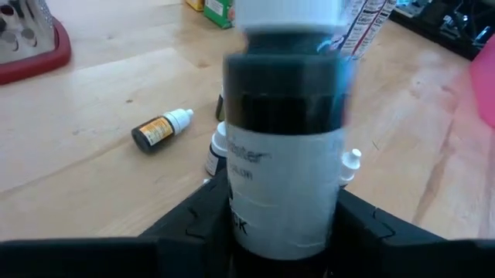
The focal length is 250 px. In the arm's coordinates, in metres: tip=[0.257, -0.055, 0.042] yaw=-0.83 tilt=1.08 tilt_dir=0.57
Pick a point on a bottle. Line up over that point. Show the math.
Bottle: pixel (282, 139)
Where the gripper would land: (238, 233)
Offset right in the image ≈ -0.018 m (measured parallel to the ground, though from here the point appears right of the landing spot)
Offset up in the image ≈ -0.020 m (measured parallel to the ground, though from here the point appears above the landing spot)
Image right, in the arm's axes = (cos(yaw), sin(yaw)) = (cos(-0.83), sin(-0.83)) = (0.675, -0.738)
Image up, in the arm's axes = (-sin(yaw), cos(yaw)) = (0.738, 0.675)
Move = offset right × image right + offset up × image up = -0.018 × (0.675, -0.738) + (-0.020) × (0.738, 0.675) = (-0.027, 0.000) m
New position = tip + move = (0.257, -0.055) + (-0.027, 0.000) = (0.230, -0.055) m
Length of the move = √((-0.027)² + 0.000²) = 0.027 m
Lined up already (within 0.02 m)? 0.027 ≥ 0.02, so no
